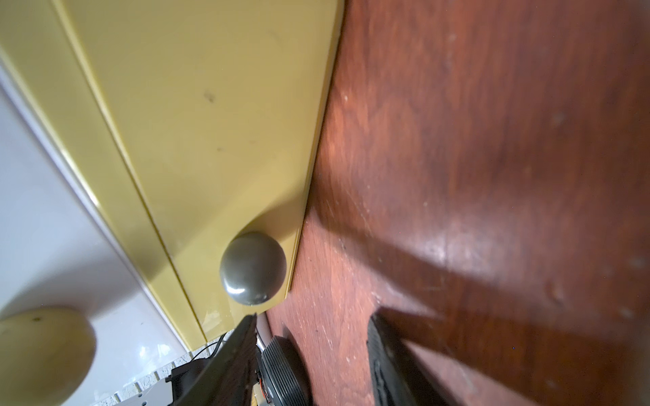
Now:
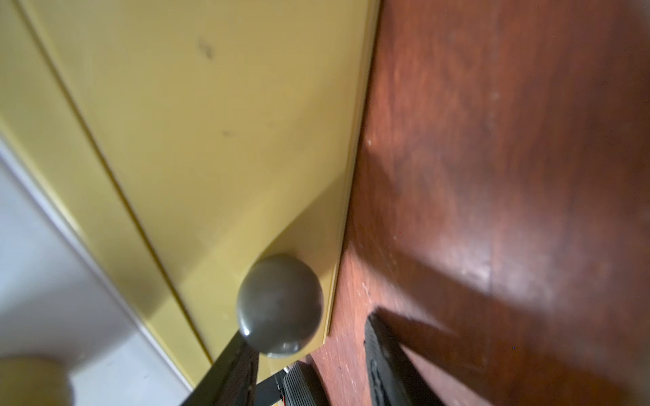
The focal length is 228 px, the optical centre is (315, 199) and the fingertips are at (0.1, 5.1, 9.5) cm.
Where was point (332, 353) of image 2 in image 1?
[309, 317]
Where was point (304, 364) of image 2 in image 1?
[282, 338]
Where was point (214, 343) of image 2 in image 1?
[197, 299]
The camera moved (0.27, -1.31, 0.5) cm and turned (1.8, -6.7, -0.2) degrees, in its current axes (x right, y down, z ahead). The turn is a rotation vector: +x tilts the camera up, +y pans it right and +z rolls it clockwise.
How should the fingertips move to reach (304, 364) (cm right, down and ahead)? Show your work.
Match in image 1: (282, 338)
Lens distortion: small, but non-square pixels can throw off triangulation
Depth ≈ 22.4 cm
Right of the camera ≈ -1.0 cm
Down from the camera ≈ 15.1 cm
Offset = (right, down, depth) - fingertips = (-1.0, 15.1, 22.4) - (0.1, 5.1, 9.5) = (-1.1, 10.0, 12.9) cm
Would closing now pinch that exact spot? no
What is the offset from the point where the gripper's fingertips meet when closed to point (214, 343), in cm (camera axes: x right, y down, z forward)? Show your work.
Match in image 1: (197, 299)
Lens distortion: small
Corrected for the turn = (197, 299) rotated by (-1.8, 6.7, 0.2) degrees = (227, 302)
Disparity in y = 302 - 343 = -41 px
Pixels from centre = 302 - 199 = 103 px
Depth = (focal length * move down - pixels from centre * move ahead) / disparity = (228 * (-1.31) - 103 * 0.5) / (-41) = (-298.68 - 51.5) / (-41) = -350.18 / (-41) = 8.5 cm
Right of the camera ≈ -3.8 cm
Down from the camera ≈ 5.0 cm
Offset = (right, down, depth) - fingertips = (-3.8, 5.0, 8.5) - (0.1, 5.1, 9.5) = (-3.9, -0.1, -1.0) cm
Would closing now pinch that exact spot? maybe
